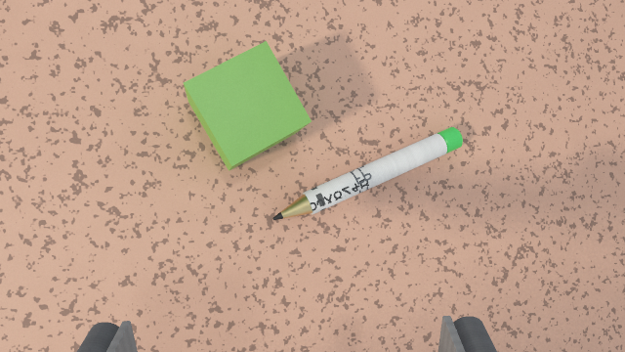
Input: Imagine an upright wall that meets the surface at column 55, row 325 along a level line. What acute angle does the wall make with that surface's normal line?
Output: 0 degrees
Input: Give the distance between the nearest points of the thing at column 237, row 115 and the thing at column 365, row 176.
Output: 23 mm
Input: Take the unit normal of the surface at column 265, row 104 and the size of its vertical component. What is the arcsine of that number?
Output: 90 degrees
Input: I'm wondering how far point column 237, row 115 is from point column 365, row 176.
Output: 63 mm
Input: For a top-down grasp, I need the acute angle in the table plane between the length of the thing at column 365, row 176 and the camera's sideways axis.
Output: 23 degrees
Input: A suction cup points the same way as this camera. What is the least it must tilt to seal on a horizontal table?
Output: 13 degrees
